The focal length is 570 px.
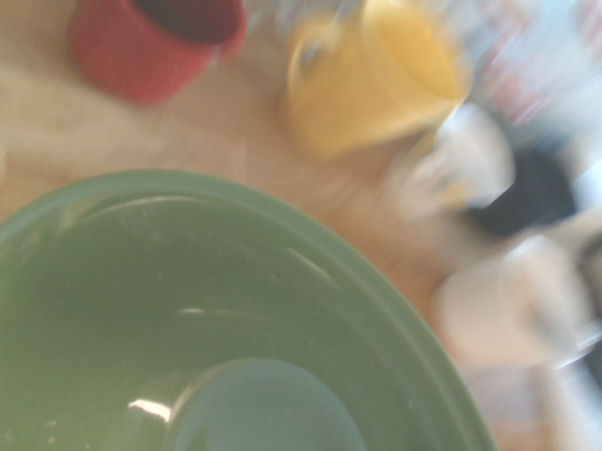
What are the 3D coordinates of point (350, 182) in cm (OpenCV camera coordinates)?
(4.0, -3.1, 47.2)

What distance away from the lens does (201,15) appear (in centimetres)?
36.6

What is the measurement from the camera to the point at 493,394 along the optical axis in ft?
1.633

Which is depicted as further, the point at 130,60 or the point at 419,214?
the point at 419,214

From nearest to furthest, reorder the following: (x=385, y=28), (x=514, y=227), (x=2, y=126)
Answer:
(x=2, y=126) → (x=385, y=28) → (x=514, y=227)

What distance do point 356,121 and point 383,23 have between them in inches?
3.14

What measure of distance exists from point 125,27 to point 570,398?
528mm

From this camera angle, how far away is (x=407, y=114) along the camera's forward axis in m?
0.394

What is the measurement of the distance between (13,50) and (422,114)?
10.18 inches

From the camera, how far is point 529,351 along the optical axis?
43.5 cm

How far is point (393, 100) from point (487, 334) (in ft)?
0.660

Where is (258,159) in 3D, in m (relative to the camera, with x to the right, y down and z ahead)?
(-0.032, -0.045, 0.416)

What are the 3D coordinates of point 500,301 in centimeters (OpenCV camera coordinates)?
(15.2, 6.2, 44.0)

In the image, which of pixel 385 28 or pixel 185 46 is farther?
pixel 385 28

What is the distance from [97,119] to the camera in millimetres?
344

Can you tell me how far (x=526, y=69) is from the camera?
2.101ft

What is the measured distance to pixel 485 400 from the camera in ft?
1.600

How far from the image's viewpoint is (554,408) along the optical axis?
549 millimetres

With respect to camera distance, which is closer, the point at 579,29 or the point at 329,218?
the point at 329,218

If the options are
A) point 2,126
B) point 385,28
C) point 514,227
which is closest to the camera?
point 2,126

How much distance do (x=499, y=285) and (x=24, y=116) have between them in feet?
1.144

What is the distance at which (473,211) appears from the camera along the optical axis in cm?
57.6

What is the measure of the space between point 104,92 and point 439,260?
315 mm
